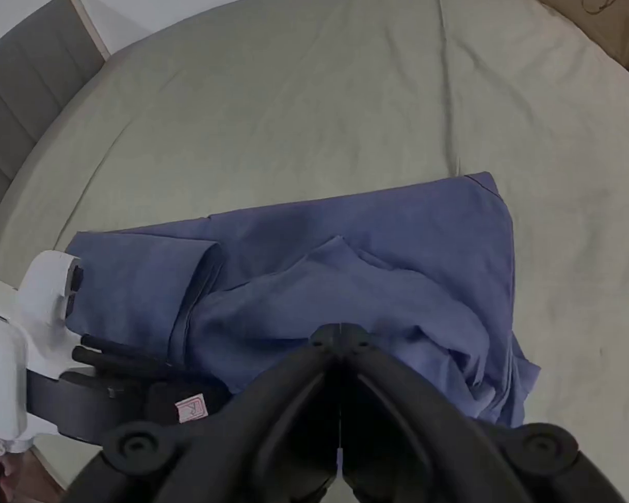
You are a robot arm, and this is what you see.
farther from lens, the spot at x=199, y=261 or the spot at x=248, y=63 ... The spot at x=248, y=63.
the spot at x=392, y=312-to-spot at x=173, y=317 depth gap ... 42mm.
camera depth of the spot at x=364, y=391 ... 77mm.
the spot at x=129, y=54 distance to camera ... 690mm.
3D distance between the spot at x=173, y=317 and the spot at x=364, y=391 ... 177mm.
